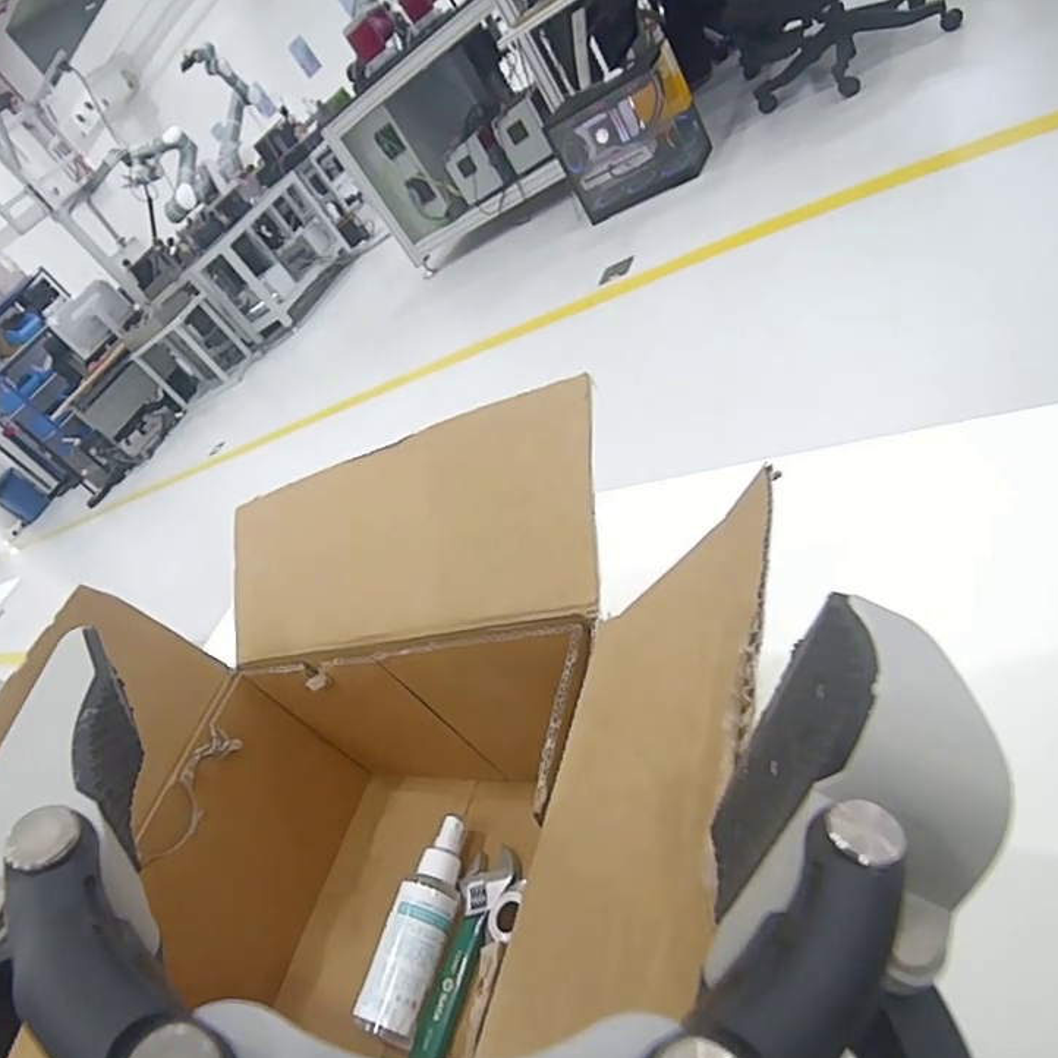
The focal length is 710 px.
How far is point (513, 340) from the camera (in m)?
2.541
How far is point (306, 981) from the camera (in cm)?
48.8
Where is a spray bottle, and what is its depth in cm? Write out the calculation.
Location: (424, 913)
Endpoints: (377, 1038), (460, 819)
Span in the image = sqrt((460 - 377)**2 + (1038 - 819)**2) = 234 px
Actual span ~ 13.5 cm
Depth = focal length * actual span / span in the image = 710 * 13.5 / 234 = 41.0 cm
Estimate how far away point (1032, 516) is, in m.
0.381
